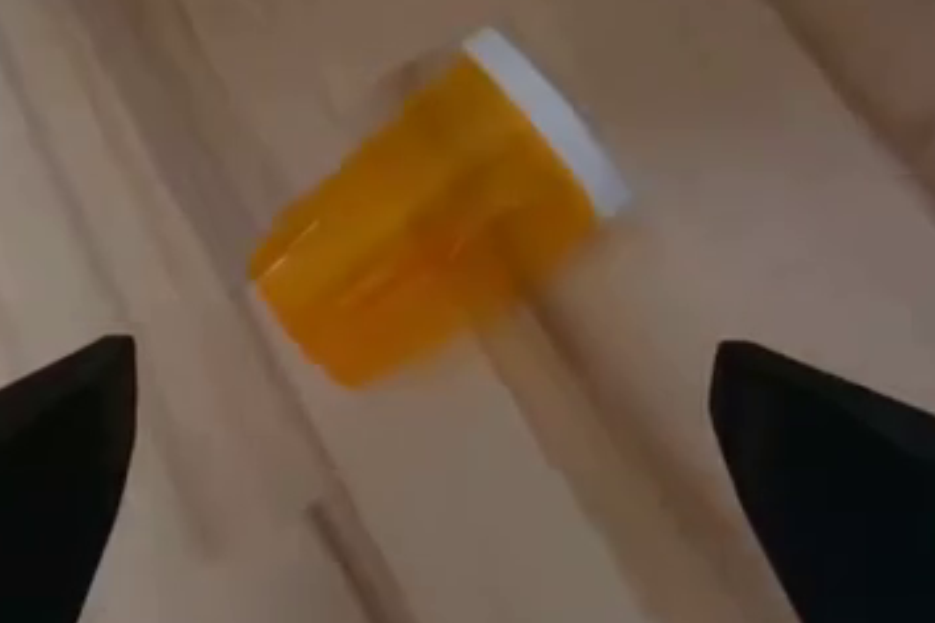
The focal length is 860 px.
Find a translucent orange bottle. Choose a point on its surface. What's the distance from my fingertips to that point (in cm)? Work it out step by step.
Where the fingertips would meet: at (447, 384), depth: about 11.0 cm
Translucent orange bottle: at (471, 196), depth: about 16.0 cm
Forward = object depth - fingertip depth = 16.0 - 11.0 = 5.0 cm
Right of the fingertips: about 0.9 cm
Down from the fingertips: about -2.6 cm
Straight-line distance = sqrt(forward^2 + right^2 + down^2) = sqrt(5.0^2 + 0.9^2 + (-2.6)^2) = 5.7 cm
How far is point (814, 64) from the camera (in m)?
0.18
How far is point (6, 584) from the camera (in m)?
0.07
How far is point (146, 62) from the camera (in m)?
0.22
